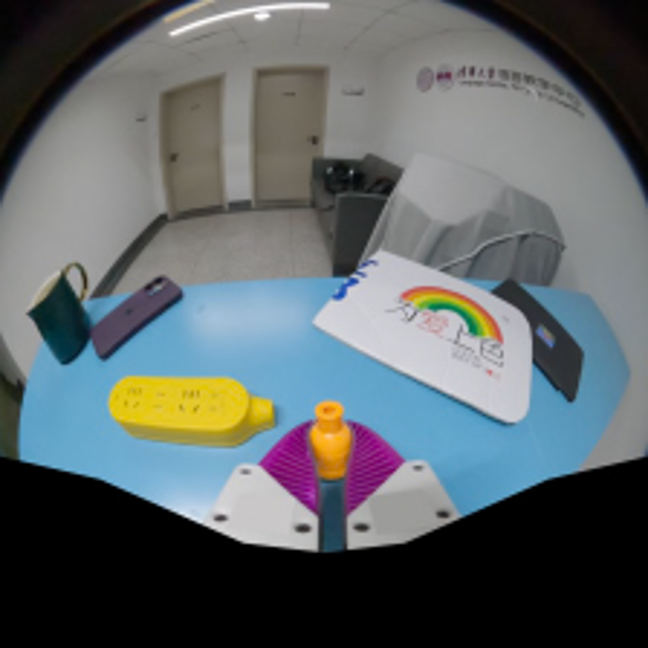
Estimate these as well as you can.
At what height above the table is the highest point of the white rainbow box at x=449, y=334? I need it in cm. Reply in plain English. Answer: Its top is 1.9 cm up.
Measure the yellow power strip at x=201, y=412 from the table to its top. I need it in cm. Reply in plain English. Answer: It's 3.4 cm tall.
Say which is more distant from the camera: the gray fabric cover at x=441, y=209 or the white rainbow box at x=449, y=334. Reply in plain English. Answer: That's the gray fabric cover.
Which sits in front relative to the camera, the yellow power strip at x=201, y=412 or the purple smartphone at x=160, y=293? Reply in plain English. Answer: The yellow power strip, by the look of it.
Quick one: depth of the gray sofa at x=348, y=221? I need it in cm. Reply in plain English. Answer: 149.3 cm, roughly.
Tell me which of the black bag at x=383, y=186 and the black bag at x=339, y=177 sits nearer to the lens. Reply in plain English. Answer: That would be the black bag at x=383, y=186.
